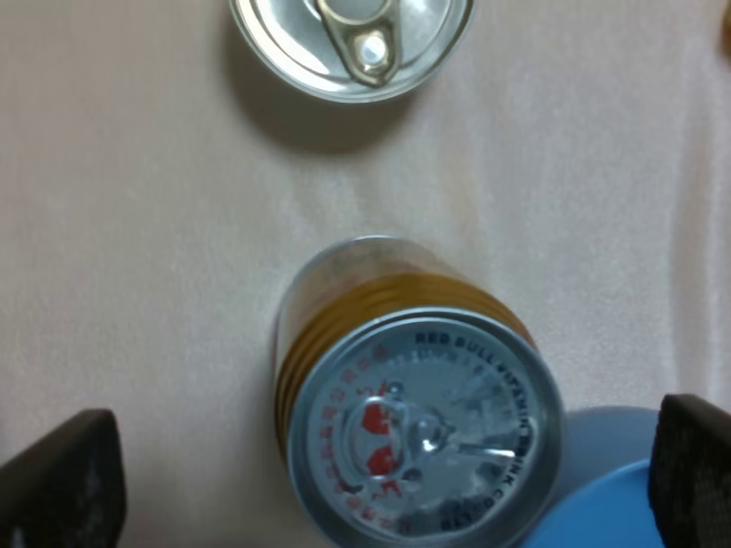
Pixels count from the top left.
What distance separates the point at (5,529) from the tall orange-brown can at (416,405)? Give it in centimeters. About 8.9 centimeters
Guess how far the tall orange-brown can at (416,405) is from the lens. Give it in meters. About 0.149 meters
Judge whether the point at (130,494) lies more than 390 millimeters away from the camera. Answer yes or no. No
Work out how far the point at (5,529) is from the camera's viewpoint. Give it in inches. About 2.9 inches
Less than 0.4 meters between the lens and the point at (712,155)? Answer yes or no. Yes
